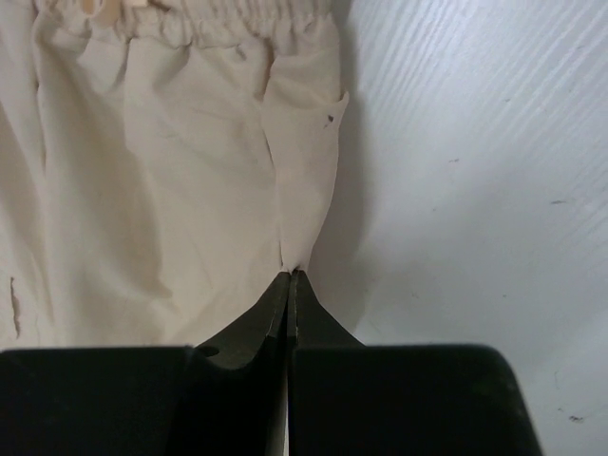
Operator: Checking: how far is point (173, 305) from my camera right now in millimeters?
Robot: 260 mm
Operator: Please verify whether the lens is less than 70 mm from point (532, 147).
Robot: No
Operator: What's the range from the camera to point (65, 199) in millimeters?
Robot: 235 mm
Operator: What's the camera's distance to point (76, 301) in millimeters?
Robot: 264 mm
